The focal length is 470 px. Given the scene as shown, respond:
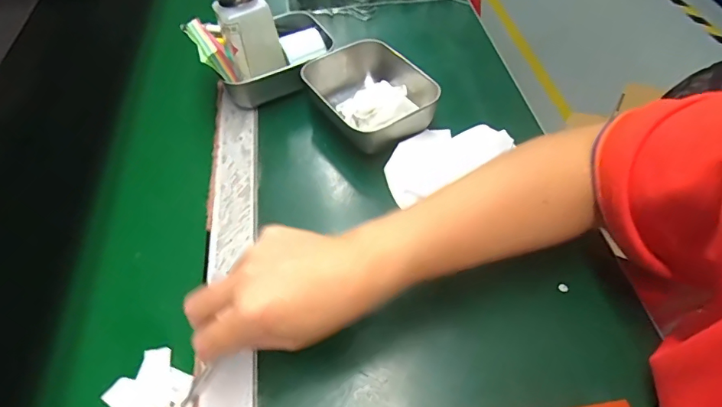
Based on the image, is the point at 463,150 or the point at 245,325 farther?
the point at 463,150

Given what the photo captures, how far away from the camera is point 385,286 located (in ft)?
1.026

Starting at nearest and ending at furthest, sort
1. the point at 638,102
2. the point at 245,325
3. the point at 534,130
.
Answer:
the point at 245,325, the point at 534,130, the point at 638,102

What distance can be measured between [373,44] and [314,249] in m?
0.285

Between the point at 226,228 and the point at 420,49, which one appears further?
the point at 420,49

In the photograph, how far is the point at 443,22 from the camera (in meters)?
0.631

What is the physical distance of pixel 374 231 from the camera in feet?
1.081

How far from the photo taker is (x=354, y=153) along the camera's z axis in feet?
1.551

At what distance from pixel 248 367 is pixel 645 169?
0.294 meters

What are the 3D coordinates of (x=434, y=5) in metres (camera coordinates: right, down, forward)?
(0.102, -0.273, 0.655)

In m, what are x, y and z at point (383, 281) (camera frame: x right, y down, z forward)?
(0.015, 0.051, 0.312)

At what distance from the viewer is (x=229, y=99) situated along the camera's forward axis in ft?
1.727

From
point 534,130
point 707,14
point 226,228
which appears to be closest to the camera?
point 226,228

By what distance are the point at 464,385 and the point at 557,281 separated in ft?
0.380

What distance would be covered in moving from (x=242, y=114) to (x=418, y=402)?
1.147 ft

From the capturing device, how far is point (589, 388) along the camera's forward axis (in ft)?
1.080

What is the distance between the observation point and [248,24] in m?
0.468

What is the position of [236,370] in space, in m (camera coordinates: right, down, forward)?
(-0.091, 0.122, 0.346)

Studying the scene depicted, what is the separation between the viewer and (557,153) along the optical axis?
1.147ft

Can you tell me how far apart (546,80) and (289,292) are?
4.807 ft

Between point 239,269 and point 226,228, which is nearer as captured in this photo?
point 239,269

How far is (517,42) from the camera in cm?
157.0

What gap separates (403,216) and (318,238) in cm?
6.2
